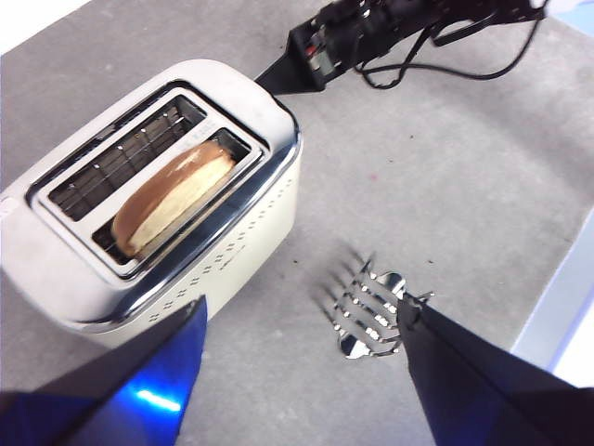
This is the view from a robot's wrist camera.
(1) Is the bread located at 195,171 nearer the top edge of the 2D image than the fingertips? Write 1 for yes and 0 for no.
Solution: 1.
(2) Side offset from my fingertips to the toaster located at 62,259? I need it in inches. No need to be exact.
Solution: From here, 7 inches to the left.
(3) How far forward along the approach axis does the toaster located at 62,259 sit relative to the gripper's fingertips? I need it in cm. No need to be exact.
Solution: Looks like 17 centimeters.
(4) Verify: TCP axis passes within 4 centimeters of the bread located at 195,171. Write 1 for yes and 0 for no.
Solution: 0
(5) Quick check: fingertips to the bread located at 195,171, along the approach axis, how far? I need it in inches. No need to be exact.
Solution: Still 7 inches.
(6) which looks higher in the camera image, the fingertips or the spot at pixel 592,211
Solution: In the camera image, the spot at pixel 592,211 appears higher than the fingertips.
